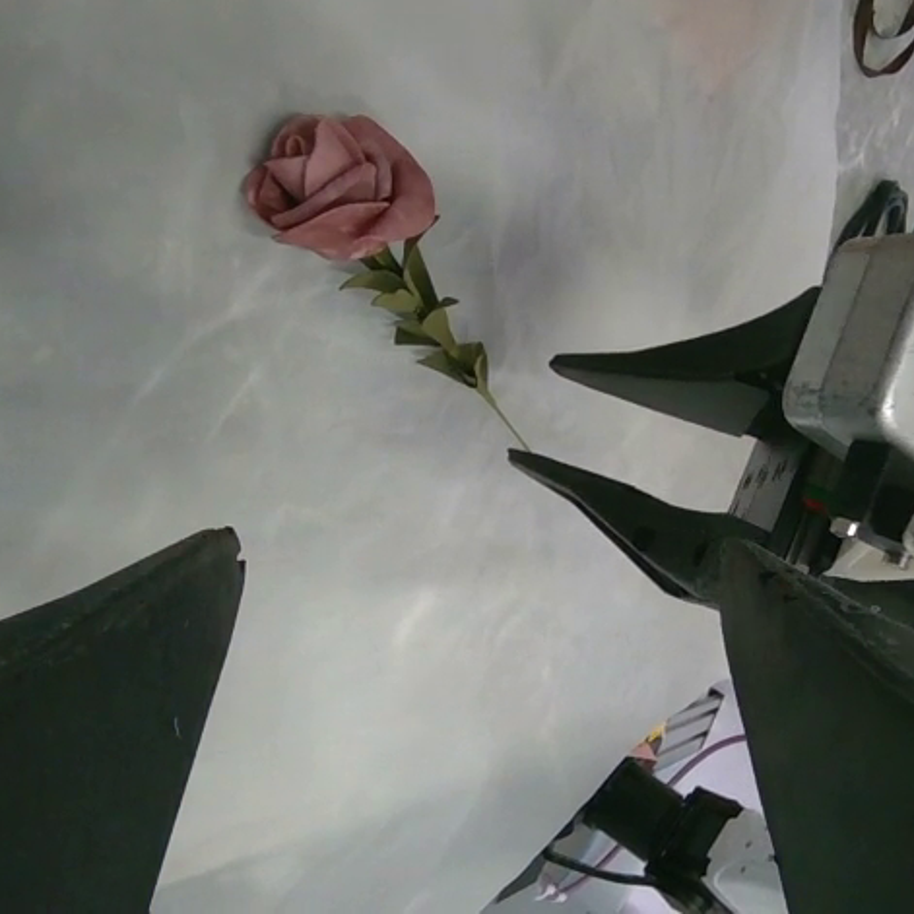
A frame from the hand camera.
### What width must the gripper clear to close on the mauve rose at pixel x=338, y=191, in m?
About 0.046 meters across.

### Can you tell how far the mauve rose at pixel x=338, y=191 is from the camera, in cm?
I'd estimate 23.5 centimeters.

